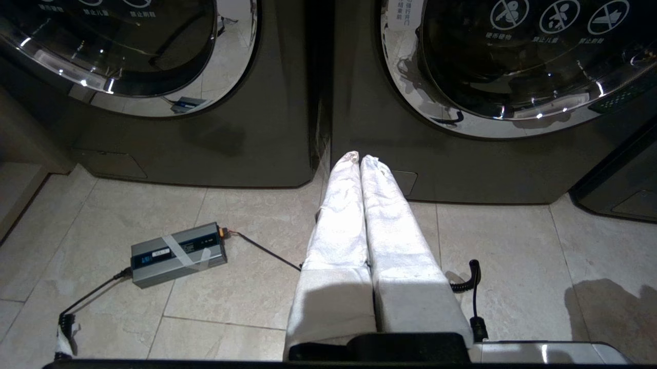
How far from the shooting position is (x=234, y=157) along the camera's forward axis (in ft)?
2.797

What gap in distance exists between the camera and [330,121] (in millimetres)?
770

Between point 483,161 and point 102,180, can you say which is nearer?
point 483,161

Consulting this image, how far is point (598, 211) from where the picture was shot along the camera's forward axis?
0.923 metres

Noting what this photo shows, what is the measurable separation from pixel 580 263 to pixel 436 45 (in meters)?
0.715

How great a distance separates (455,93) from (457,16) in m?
0.142

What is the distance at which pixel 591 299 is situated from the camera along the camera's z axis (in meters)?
0.813

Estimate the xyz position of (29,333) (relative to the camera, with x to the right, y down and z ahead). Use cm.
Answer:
(-68.3, 33.7, 76.1)

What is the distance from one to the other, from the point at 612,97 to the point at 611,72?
0.050 m

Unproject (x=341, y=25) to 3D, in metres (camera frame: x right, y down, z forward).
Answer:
(0.021, -0.270, 0.562)

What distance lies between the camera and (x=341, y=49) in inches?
23.55

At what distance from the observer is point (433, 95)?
24.59 inches

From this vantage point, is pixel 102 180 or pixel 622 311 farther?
pixel 102 180

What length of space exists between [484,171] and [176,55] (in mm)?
720

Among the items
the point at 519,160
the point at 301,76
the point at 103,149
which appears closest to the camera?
the point at 301,76

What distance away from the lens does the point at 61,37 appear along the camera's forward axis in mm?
596

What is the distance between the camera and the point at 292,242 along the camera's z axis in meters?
0.891

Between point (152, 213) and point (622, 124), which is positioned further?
point (152, 213)

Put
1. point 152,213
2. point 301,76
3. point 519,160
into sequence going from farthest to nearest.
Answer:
point 152,213 > point 519,160 > point 301,76

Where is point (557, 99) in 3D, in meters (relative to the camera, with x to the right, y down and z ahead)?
(0.436, -0.167, 0.637)

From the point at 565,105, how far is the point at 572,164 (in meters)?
0.224

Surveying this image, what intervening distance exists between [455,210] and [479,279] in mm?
241

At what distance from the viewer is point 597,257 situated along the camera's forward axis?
87.6 cm
